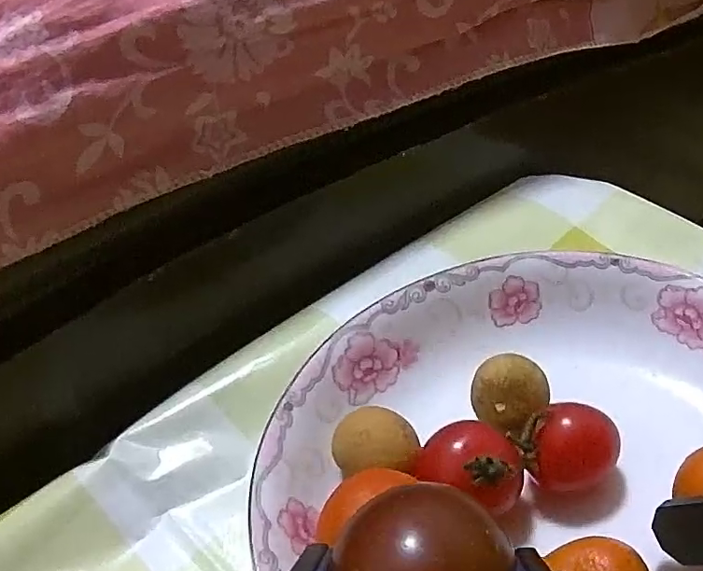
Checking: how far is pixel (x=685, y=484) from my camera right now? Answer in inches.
6.4 in
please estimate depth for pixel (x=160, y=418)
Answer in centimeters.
23.9 cm
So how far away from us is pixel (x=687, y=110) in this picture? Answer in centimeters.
39.4 cm
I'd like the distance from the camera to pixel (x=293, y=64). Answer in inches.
10.1 in
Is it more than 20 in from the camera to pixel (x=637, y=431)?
nope
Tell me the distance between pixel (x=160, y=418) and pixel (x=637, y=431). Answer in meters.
0.164 m
